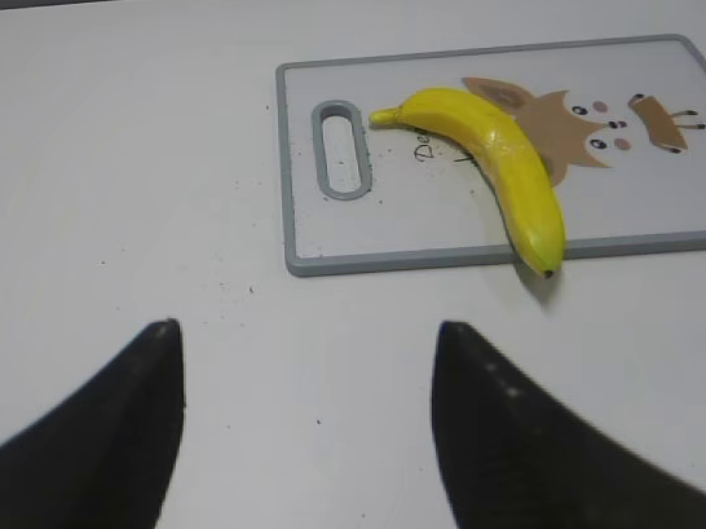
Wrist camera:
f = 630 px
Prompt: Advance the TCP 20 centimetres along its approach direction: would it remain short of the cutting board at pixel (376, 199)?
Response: Yes

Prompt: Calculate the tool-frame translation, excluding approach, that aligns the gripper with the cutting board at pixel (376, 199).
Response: Right: 5.4 centimetres, down: 8.9 centimetres

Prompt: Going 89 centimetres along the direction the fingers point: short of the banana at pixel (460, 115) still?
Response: No

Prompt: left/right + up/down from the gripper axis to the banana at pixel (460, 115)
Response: Right: 11.8 centimetres, down: 3.5 centimetres

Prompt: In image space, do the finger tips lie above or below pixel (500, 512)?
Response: Above

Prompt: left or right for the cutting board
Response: Right

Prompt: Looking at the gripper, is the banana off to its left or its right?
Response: Right

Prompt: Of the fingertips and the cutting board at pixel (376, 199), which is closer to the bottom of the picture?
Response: The fingertips

